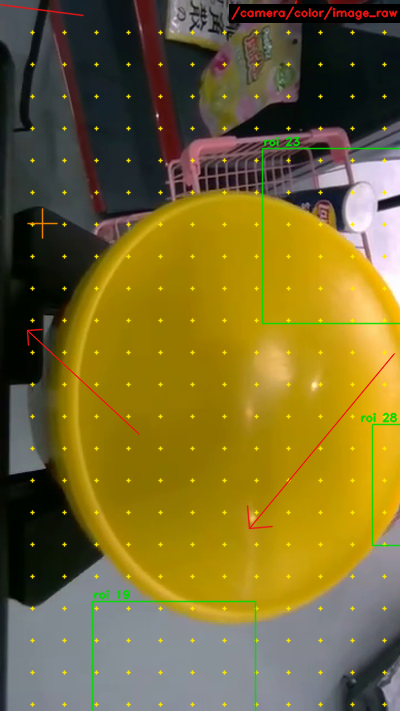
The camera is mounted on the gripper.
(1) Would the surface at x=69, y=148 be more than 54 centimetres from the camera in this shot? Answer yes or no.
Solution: Yes.
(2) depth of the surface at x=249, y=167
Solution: 64.2 centimetres.
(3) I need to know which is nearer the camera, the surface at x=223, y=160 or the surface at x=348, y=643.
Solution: The surface at x=223, y=160.
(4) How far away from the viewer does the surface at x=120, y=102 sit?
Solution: 99.4 centimetres.
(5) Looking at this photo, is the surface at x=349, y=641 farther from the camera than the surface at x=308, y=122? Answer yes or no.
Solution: Yes.
